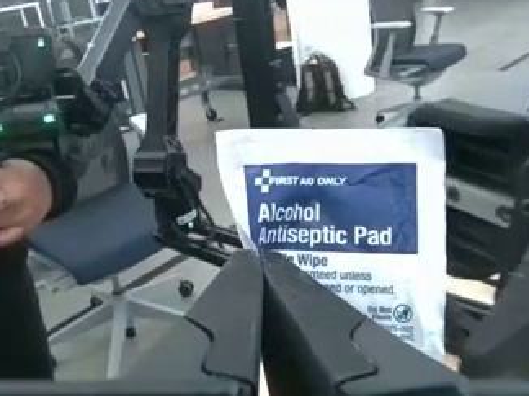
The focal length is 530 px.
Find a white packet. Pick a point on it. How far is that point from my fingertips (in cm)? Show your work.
Where the fingertips would meet: pixel (259, 271), depth ~ 10.9 cm
White packet: pixel (338, 230), depth ~ 11.4 cm
Ahead = object depth - fingertip depth = 11.4 - 10.9 = 0.5 cm
Right of the fingertips ~ 1.8 cm
Down from the fingertips ~ -0.8 cm
Distance = sqrt(ahead**2 + right**2 + down**2) = sqrt(0.5**2 + 1.8**2 + (-0.8)**2) = 2.0 cm
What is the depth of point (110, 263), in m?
1.601
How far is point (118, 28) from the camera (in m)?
0.752
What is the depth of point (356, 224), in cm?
11.4
